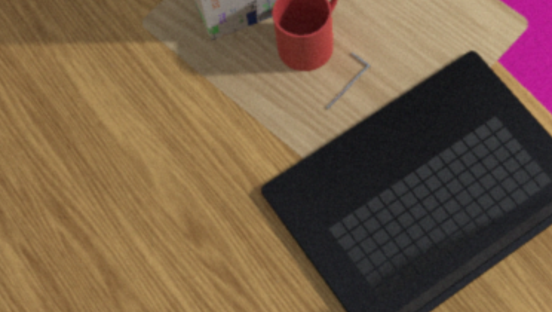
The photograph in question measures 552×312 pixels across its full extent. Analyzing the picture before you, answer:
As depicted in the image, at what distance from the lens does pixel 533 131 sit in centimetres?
130.4

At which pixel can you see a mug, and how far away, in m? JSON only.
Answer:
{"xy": [303, 20], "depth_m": 1.395}

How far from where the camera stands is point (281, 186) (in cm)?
130.0

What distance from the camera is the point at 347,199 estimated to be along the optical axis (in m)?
1.286

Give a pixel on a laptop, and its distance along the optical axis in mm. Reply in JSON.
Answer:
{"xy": [429, 195], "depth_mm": 1280}

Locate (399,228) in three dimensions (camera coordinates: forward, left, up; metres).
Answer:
(1.265, -0.153, -0.089)

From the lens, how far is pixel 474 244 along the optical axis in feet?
4.102

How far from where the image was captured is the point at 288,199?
1.292m

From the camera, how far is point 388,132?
1319mm

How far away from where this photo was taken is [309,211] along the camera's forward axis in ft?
4.212

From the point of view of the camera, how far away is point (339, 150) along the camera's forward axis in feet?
4.311
